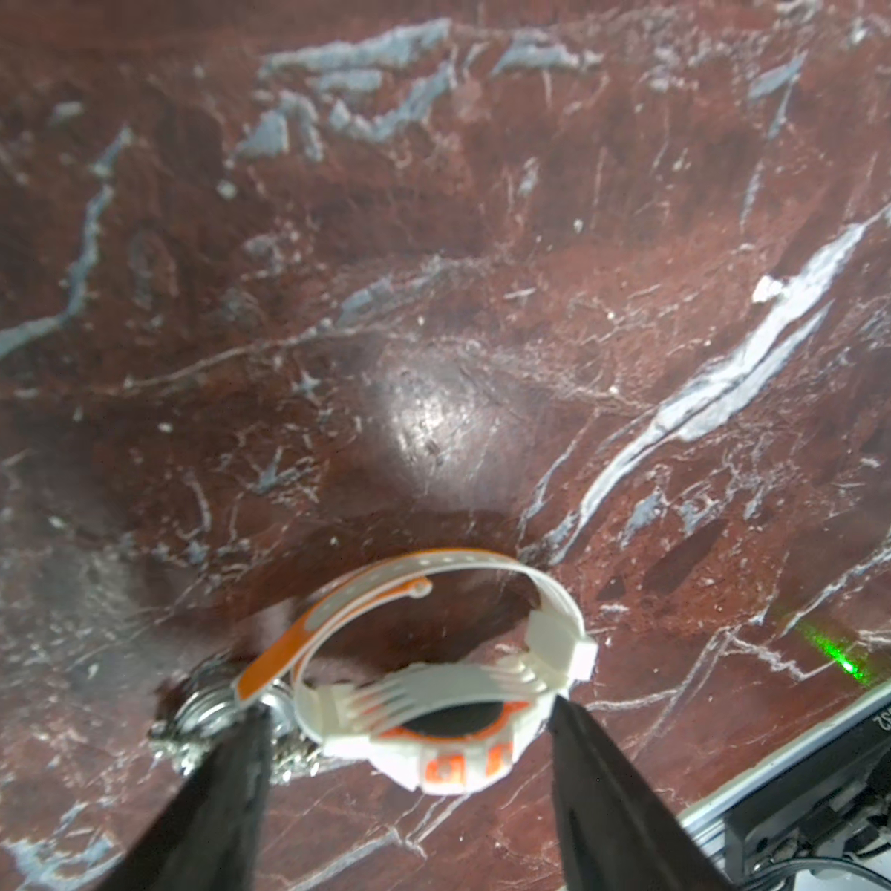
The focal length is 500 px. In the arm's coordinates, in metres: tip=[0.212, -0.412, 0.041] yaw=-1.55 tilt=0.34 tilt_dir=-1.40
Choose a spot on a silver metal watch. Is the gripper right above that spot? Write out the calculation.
Silver metal watch: pixel (200, 717)
Going straight down, the gripper lands at: (411, 725)
Error right in the picture ~ -0.039 m
Error up in the picture ~ -0.009 m
Picture right, in the arm's axes = (cos(yaw), sin(yaw)) = (cos(-1.55), sin(-1.55)) = (0.021, -1.000)
Picture up, in the arm's axes = (-sin(yaw), cos(yaw)) = (1.000, 0.021)
Move = error right * picture right + error up * picture up = -0.039 * (0.021, -1.000) + (-0.009) * (1.000, 0.021) = (-0.010, 0.039) m
Goal = tip + move = (0.212, -0.412) + (-0.010, 0.039) = (0.202, -0.373) m
Length of the move = sqrt((-0.010)**2 + 0.039**2) = 0.040 m
Lined up (within 0.02 m)? 0.040 >= 0.02, so no
